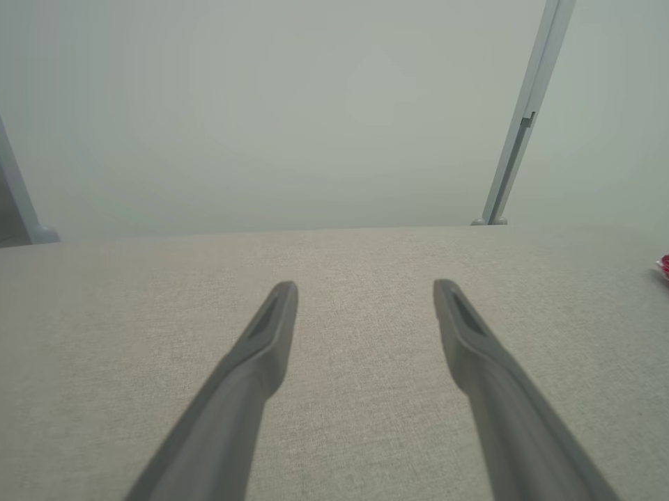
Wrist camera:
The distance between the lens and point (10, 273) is 351 mm.
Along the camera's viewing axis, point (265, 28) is 590 mm out.
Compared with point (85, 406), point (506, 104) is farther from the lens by 504 mm.
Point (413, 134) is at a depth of 723 mm.
